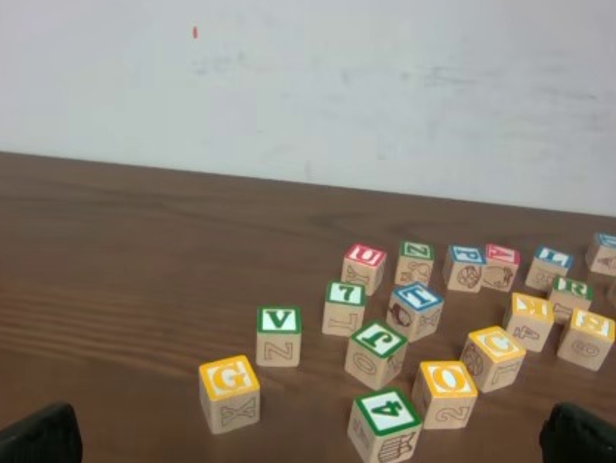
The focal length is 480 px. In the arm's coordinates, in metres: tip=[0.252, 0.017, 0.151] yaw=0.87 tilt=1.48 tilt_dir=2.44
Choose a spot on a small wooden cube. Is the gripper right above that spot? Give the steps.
Small wooden cube: at (231, 388)
Going straight down, the gripper lands: below the image
Gap right in the image ≈ -0.033 m
Gap up in the image ≈ 0.135 m
Image right, in the arm's axes = (cos(yaw), sin(yaw)) = (cos(0.87), sin(0.87)) = (0.645, 0.764)
Image up, in the arm's axes = (-sin(yaw), cos(yaw)) = (-0.764, 0.645)
Move = gap right × image right + gap up × image up = -0.033 × (0.645, 0.764) + 0.135 × (-0.764, 0.645) = (-0.124, 0.062) m
Goal = tip + move = (0.252, 0.017) + (-0.124, 0.062) = (0.128, 0.079) m
Length of the move = √((-0.124)² + 0.062²) = 0.139 m
Lined up (within 0.02 m)? 0.139 ≥ 0.02, so no
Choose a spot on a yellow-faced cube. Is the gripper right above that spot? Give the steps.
Yellow-faced cube: at (588, 339)
Going straight down, the gripper lands: below the image
Gap right in the image ≈ 0.218 m
Gap up in the image ≈ 0.207 m
Image right, in the arm's axes = (cos(yaw), sin(yaw)) = (cos(0.87), sin(0.87)) = (0.645, 0.764)
Image up, in the arm's axes = (-sin(yaw), cos(yaw)) = (-0.764, 0.645)
Move = gap right × image right + gap up × image up = 0.218 × (0.645, 0.764) + 0.207 × (-0.764, 0.645) = (-0.018, 0.300) m
Goal = tip + move = (0.252, 0.017) + (-0.018, 0.300) = (0.234, 0.317) m
Length of the move = √((-0.018)² + 0.300²) = 0.301 m
Lined up (within 0.02 m)? 0.301 ≥ 0.02, so no
